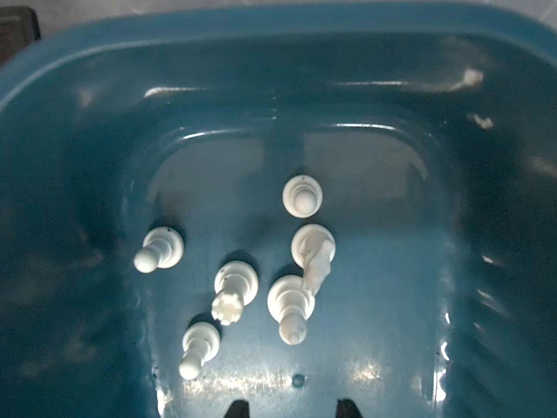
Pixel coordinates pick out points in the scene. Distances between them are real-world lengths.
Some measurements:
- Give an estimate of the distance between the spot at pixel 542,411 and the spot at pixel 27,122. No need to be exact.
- About 163 millimeters.
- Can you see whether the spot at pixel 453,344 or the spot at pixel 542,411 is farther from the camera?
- That would be the spot at pixel 453,344.
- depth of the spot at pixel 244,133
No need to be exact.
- 132 millimeters.
